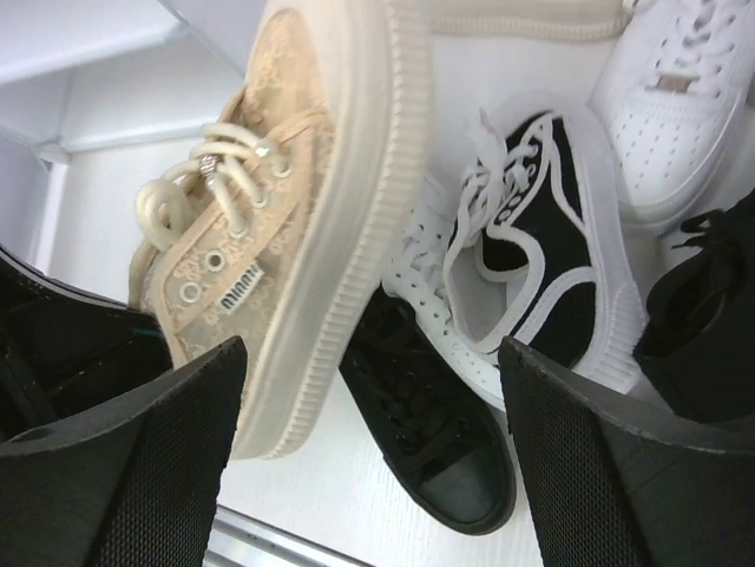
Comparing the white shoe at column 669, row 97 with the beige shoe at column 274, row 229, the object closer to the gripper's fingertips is the beige shoe.
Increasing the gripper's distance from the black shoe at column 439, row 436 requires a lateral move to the left.
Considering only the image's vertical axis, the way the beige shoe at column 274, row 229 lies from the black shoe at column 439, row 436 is up.
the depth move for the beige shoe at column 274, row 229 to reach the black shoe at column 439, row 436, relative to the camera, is farther
